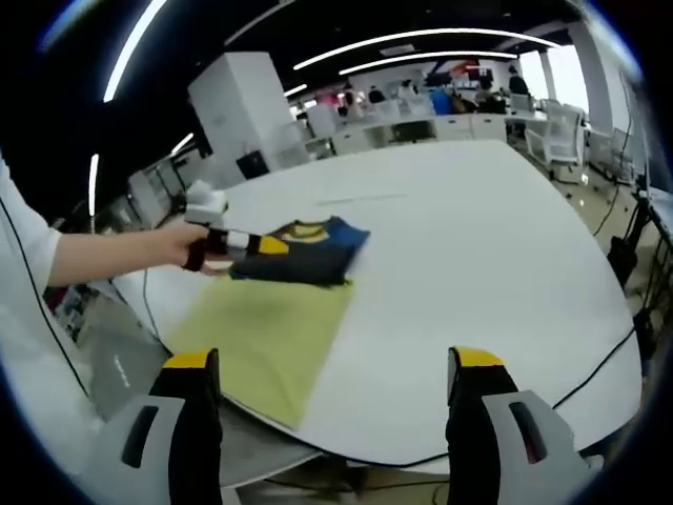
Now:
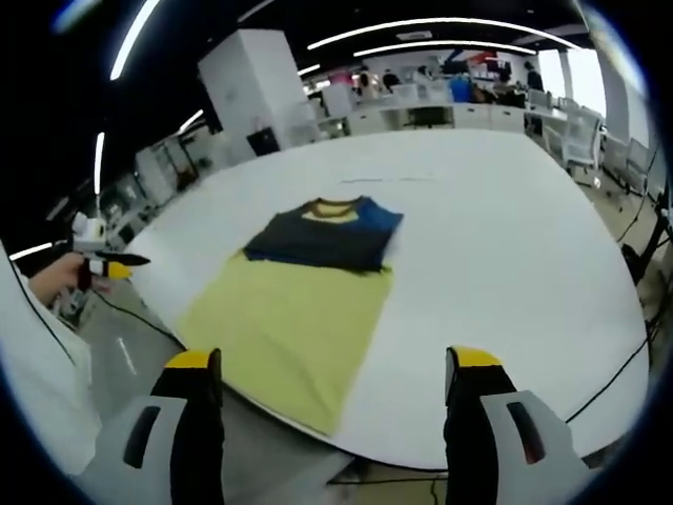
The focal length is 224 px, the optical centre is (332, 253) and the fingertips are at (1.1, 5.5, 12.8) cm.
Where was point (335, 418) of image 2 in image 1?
[299, 414]
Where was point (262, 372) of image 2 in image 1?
[241, 376]
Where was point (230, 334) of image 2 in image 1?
[216, 344]
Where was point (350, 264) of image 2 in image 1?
[317, 279]
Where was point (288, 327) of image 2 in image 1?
[263, 336]
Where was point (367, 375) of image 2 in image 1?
[327, 375]
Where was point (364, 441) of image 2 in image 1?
[324, 434]
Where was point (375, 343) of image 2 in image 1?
[335, 348]
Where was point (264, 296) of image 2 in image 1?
[245, 310]
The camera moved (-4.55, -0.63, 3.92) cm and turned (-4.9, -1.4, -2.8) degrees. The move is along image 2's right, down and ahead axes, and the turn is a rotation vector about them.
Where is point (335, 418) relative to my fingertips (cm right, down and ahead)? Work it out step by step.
Same point in image 1: (299, 414)
Lens distortion: too large to triangulate
Estimated depth ≈ 18.9 cm
Right of the camera ≈ 0.3 cm
Down from the camera ≈ 17.4 cm
Offset = (right, down, depth) - fingertips = (0.3, 17.4, 18.9) - (1.1, 5.5, 12.8) = (-0.8, 11.9, 6.1) cm
Would the fingertips close on that exact spot? no
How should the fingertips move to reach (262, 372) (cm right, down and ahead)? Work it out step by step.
Same point in image 1: (241, 376)
Lens distortion: too large to triangulate
Estimated depth ≈ 25.3 cm
Right of the camera ≈ -9.2 cm
Down from the camera ≈ 15.6 cm
Offset = (right, down, depth) - fingertips = (-9.2, 15.6, 25.3) - (1.1, 5.5, 12.8) = (-10.3, 10.1, 12.5) cm
Would the fingertips close on that exact spot? no
